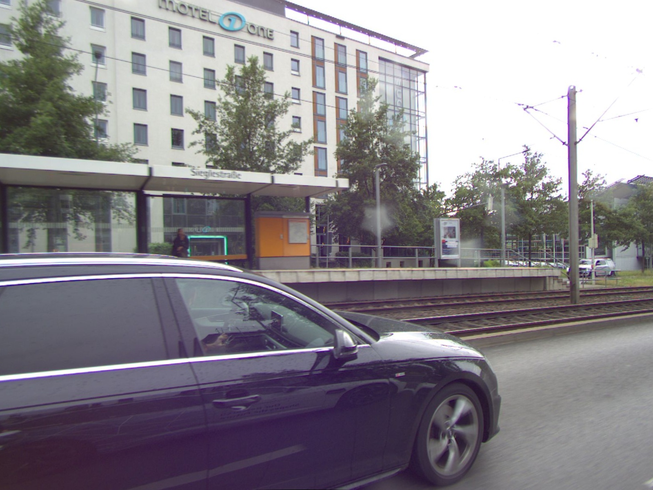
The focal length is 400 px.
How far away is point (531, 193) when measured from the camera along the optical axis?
37724mm

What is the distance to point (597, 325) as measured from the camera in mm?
8406

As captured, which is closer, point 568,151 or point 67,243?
point 67,243

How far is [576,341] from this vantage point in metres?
6.95

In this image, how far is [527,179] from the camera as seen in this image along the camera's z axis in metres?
40.3

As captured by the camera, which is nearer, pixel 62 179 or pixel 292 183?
pixel 62 179

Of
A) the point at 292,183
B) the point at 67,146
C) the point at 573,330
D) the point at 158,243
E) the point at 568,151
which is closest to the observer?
the point at 573,330

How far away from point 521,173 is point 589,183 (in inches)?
524

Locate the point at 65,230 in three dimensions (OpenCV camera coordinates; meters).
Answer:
(-7.62, -0.41, 11.36)

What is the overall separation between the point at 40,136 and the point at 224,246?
15956mm

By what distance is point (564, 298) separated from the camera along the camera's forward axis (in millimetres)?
15227

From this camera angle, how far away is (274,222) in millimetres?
14441

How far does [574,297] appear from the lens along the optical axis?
14906 millimetres

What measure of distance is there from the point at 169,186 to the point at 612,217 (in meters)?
50.5

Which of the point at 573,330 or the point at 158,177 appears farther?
the point at 158,177

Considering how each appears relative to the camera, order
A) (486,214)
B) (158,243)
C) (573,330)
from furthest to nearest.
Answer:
(486,214) > (158,243) > (573,330)

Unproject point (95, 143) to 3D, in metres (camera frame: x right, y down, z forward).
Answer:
(-12.59, -5.30, 21.31)

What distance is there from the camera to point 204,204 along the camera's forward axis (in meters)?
33.8

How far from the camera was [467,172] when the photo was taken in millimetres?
38197

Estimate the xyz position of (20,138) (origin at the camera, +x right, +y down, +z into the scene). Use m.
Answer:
(-13.70, -4.58, 17.34)

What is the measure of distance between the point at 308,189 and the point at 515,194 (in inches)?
1247

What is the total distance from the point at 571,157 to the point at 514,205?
2398 cm

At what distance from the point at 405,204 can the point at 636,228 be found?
3441 cm
